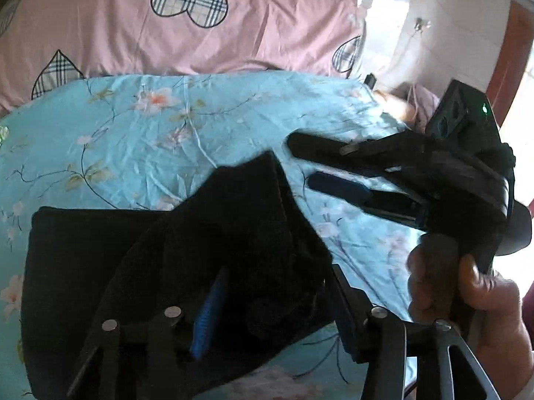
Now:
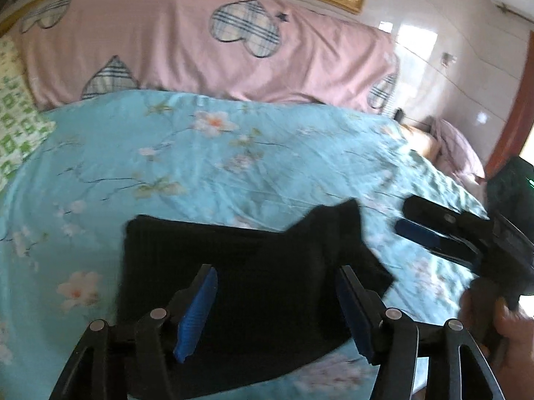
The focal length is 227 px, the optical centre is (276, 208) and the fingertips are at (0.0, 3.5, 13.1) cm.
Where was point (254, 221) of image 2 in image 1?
[179, 199]
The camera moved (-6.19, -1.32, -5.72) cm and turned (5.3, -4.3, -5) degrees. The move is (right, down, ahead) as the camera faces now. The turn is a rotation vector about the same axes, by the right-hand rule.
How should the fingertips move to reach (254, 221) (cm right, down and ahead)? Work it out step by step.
Same point in image 1: (179, 199)
Lens distortion: too large to triangulate
Depth ≈ 31.7 cm
Right of the camera = (x − centre x) × depth ÷ focal length = (254 − 276) × 31.7 ÷ 227 = -3.1 cm
Down from the camera = (y − centre y) × depth ÷ focal length = (221 − 208) × 31.7 ÷ 227 = 1.8 cm
From the fingertips = (right, down, depth) − fingertips = (-3.1, 1.8, 31.7) − (0.0, 3.5, 13.1) = (-3.1, -1.7, 18.6) cm
Between the fingers? no
